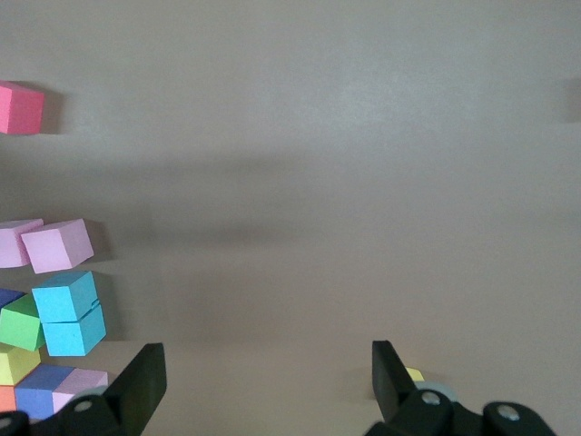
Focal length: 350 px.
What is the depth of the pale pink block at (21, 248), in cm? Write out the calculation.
Actual size ≈ 6.9 cm
Endpoints: (21, 220), (21, 265)
Size in the image = 265 - 220 = 45 px
Depth = focal length × actual size / size in the image = 350 × 6.9 / 45 = 53.7 cm
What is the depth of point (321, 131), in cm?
51.4
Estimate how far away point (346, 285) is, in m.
0.572
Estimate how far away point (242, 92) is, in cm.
50.5
